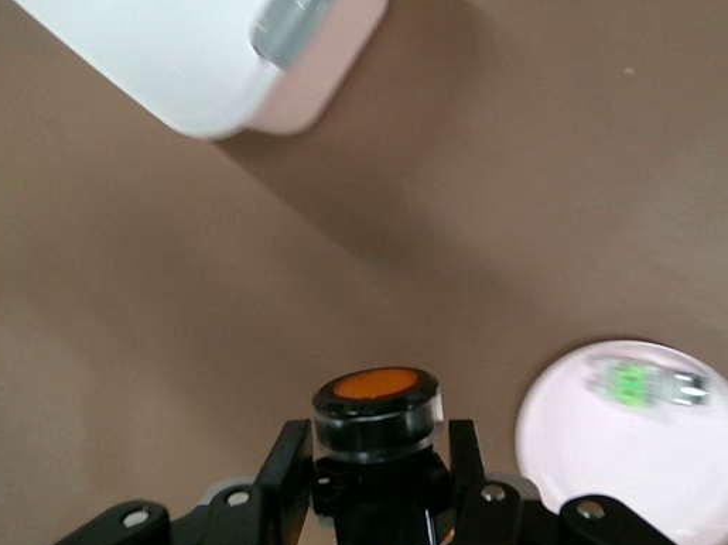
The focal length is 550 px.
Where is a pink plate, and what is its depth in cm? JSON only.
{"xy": [650, 475], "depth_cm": 45.7}
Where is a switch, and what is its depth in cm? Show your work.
Position in the image: (376, 417)
Edge pixels: (316, 424), (442, 406)
Size in the image = √((442 − 316)² + (424 − 406)²) = 127 px
Real size ≈ 3.2 cm
Depth = focal length × real size ÷ size in the image = 550 × 3.2 ÷ 127 = 13.9 cm
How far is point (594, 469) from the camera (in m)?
0.47
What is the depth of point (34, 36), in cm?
65.9
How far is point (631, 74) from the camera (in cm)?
46.4
